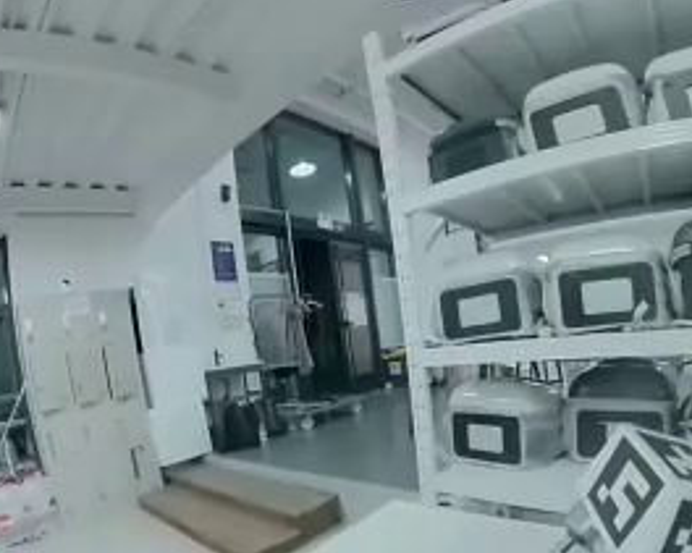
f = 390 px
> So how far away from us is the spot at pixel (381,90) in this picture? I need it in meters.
Around 1.19 metres
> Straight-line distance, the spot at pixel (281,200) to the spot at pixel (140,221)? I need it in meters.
Around 2.42 metres
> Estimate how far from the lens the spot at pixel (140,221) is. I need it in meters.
Around 3.93 metres
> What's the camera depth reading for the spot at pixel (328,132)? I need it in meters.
Around 7.24 metres
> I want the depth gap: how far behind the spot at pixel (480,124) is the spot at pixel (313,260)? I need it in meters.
Around 4.92 metres
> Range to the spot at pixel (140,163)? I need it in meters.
Around 3.47 metres
